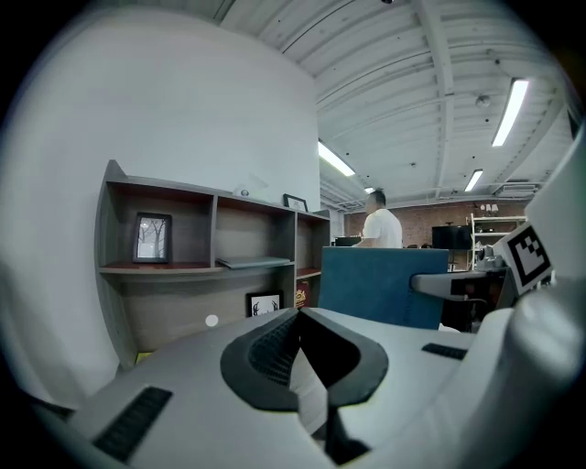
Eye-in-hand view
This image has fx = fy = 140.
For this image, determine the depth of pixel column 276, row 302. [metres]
0.580 m
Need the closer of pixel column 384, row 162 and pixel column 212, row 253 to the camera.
Pixel column 212, row 253
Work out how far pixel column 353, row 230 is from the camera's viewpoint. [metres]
5.253 m
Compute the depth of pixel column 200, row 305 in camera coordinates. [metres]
0.414 m
